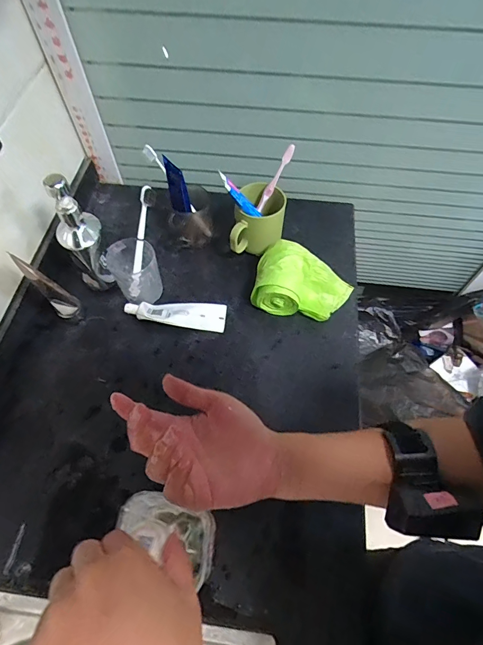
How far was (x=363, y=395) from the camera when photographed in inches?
34.14

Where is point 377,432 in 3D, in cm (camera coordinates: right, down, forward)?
(12.5, 10.1, 34.8)

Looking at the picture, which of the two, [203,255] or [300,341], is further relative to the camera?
[203,255]

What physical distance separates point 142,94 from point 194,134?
0.353 feet

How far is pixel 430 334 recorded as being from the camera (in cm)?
104.4

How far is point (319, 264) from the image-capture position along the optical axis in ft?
2.034

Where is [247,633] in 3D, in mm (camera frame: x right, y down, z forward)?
(7, 338, 411)

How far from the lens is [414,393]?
889 mm

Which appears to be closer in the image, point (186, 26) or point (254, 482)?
point (254, 482)

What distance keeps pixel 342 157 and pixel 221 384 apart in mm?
477

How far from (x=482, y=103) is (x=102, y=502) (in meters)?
0.800

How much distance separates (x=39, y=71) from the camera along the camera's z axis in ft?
1.987

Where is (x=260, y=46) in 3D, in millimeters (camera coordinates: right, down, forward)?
(33, -483, 661)

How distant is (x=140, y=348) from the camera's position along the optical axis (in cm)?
59.6

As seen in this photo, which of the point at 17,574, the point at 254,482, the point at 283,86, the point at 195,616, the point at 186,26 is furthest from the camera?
the point at 186,26

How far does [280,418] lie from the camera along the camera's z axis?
0.544m

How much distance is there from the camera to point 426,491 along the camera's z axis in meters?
0.294

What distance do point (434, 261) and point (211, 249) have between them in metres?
0.584

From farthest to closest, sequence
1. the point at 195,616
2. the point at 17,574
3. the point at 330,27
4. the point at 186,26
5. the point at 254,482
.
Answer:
the point at 186,26 > the point at 330,27 > the point at 17,574 > the point at 254,482 > the point at 195,616

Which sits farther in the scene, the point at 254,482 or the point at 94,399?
the point at 94,399

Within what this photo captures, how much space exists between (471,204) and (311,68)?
1.342ft

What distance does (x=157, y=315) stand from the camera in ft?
1.993

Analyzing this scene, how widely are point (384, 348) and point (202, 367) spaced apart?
59.9 cm
